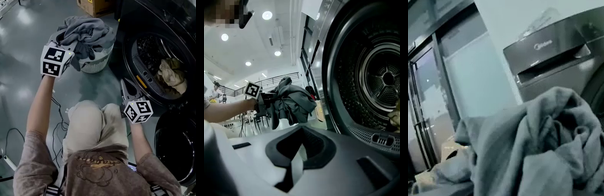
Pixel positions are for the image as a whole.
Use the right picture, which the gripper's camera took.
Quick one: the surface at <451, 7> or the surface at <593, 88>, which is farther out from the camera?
the surface at <451, 7>
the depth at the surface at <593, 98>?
0.28 m
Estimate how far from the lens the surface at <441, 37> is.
2.06 m
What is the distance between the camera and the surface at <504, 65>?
1.27 m
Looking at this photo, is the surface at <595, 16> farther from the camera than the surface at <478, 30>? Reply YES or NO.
NO
